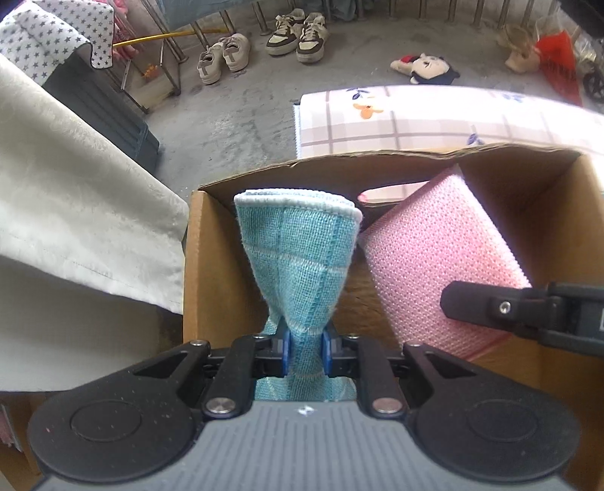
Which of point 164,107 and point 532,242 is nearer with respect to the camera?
point 532,242

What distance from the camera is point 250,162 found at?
0.806m

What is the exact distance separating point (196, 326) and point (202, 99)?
1.092 metres

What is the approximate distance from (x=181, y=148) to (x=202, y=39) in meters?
0.642

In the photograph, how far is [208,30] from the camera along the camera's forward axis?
951 millimetres

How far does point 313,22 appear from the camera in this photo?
0.787m

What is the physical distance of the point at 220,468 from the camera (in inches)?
1.61

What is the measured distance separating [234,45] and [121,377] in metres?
1.272

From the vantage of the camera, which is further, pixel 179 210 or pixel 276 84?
pixel 276 84

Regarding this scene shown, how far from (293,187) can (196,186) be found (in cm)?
74.5

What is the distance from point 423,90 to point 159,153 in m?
0.954

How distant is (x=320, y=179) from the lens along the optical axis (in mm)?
178

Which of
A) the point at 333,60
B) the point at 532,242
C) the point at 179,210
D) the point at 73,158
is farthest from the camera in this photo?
the point at 333,60

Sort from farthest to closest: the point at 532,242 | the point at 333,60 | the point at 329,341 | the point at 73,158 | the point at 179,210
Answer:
the point at 333,60, the point at 179,210, the point at 73,158, the point at 532,242, the point at 329,341

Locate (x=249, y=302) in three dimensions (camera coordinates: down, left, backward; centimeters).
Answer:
(3.4, 4.4, -22.4)

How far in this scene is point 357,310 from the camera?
0.791ft

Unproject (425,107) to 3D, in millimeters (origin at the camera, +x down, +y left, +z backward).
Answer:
(-179, -142, -274)

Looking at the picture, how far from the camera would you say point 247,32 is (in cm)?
97.6

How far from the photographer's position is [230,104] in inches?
35.36

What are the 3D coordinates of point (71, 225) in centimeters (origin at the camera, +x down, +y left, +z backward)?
(-6.0, 40.4, -36.2)

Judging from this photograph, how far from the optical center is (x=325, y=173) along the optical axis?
17.3cm

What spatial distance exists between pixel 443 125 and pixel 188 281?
11.80 inches

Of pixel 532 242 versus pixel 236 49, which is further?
pixel 236 49
